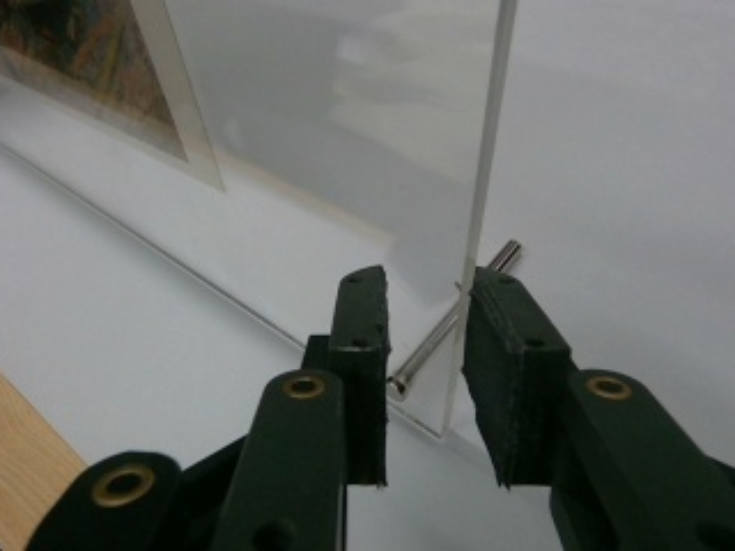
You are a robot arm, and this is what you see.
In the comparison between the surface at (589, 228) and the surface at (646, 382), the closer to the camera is the surface at (646, 382).
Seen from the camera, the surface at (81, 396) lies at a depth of 7 in.
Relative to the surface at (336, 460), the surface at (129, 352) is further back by 5 in.
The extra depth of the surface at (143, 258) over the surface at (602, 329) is 2 in.
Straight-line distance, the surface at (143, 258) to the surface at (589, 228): 7 in.
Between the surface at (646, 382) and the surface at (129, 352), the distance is 6 in.
